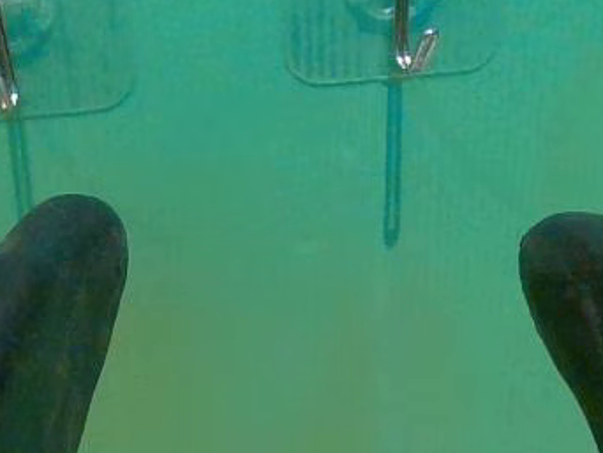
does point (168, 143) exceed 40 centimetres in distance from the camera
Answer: Nope.
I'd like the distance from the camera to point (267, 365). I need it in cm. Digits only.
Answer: 20.2
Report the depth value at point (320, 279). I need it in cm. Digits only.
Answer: 19.3
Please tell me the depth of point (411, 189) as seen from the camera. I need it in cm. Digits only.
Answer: 18.7
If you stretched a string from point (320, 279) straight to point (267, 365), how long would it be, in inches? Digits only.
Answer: 1.2
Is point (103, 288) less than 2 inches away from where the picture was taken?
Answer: Nope.
